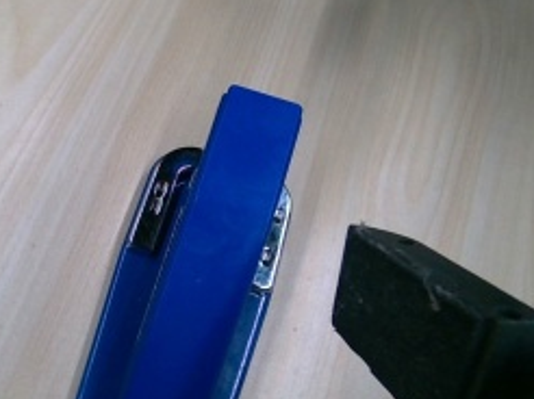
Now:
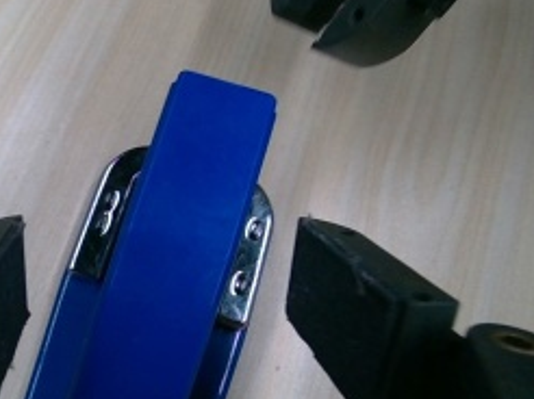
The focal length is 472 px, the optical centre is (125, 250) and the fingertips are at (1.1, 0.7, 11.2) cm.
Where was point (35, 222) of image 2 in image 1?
[94, 207]
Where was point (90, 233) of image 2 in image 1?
[144, 214]
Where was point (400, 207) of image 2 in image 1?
[393, 203]
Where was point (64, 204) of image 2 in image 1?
[117, 194]
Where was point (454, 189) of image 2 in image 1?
[437, 190]
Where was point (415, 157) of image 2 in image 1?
[406, 162]
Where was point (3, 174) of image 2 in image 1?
[66, 168]
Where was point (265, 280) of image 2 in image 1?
[286, 257]
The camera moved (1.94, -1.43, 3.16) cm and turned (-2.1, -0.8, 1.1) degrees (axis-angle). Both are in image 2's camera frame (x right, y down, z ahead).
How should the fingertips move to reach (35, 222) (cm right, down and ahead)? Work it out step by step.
Match in image 1: (94, 207)
Lens distortion: small
With the camera's turn undone = (94, 207) rotated by (2.1, 0.8, -1.1) degrees = (100, 190)
Parallax in x = 100 - 35 = 65 px
Pixels from centre = 100 - 125 = -25 px
Depth = (focal length · move right - pixels from centre · move ahead) / parallax = (472 · 1.94 - (-25) · 3.16) / 65 = (915.68 - (-79)) / 65 = 994.68 / 65 = 15.3 cm
Right of the camera = (x - centre x) · depth / focal length = (35 - 125) · 15.3 / 472 = -2.9 cm
Down from the camera = (y - centre y) · depth / focal length = (222 - 250) · 15.3 / 472 = -0.9 cm
From the fingertips = (right, down, depth) - fingertips = (-2.9, -0.9, 15.3) - (1.1, 0.7, 11.2) = (-4.0, -1.6, 4.1) cm
Would the fingertips close on that exact spot? no
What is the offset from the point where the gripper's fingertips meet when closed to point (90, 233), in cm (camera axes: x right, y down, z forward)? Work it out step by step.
Match in image 1: (144, 214)
Lens distortion: small
With the camera's turn undone = (144, 214) rotated by (2.1, 0.8, -1.1) degrees = (150, 196)
Parallax in x = 150 - 90 = 60 px
Pixels from centre = 150 - 125 = 25 px
Depth = (focal length · move right - pixels from centre · move ahead) / parallax = (472 · 1.94 - 25 · 3.16) / 60 = (915.68 - 79) / 60 = 836.68 / 60 = 13.9 cm
Right of the camera = (x - centre x) · depth / focal length = (90 - 125) · 13.9 / 472 = -1.0 cm
Down from the camera = (y - centre y) · depth / focal length = (233 - 250) · 13.9 / 472 = -0.5 cm
From the fingertips = (right, down, depth) - fingertips = (-1.0, -0.5, 13.9) - (1.1, 0.7, 11.2) = (-2.1, -1.2, 2.7) cm
Would the fingertips close on that exact spot? no
